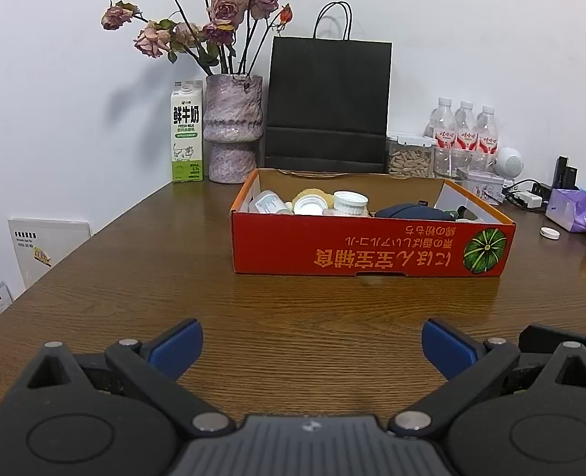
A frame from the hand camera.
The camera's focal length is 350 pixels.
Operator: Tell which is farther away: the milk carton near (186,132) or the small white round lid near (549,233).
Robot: milk carton
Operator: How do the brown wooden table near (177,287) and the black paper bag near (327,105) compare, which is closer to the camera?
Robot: brown wooden table
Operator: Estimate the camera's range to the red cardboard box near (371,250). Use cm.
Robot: 36.2
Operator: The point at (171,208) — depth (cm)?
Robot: 59.0
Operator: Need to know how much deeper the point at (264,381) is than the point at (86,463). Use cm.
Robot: 19.2
